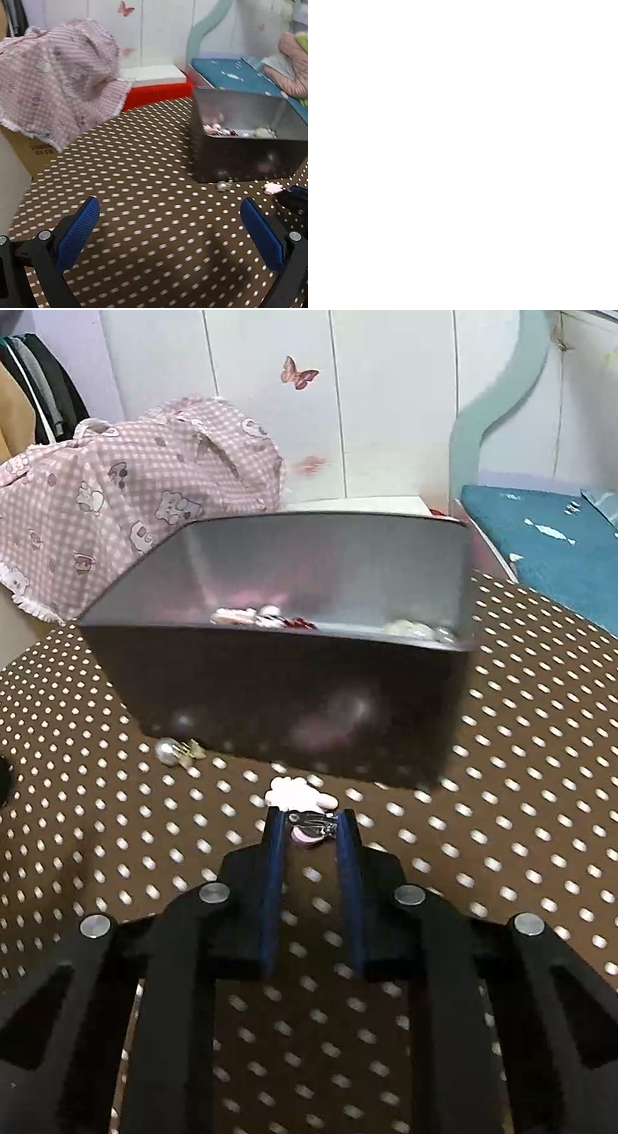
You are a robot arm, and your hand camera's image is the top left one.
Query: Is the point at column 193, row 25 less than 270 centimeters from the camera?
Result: yes
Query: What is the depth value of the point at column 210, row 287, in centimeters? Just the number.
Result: 11.2
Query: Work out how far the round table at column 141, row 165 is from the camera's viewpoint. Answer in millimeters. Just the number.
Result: 208
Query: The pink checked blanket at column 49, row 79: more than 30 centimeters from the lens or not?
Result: yes
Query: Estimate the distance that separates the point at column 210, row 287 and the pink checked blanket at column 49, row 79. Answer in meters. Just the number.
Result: 0.715
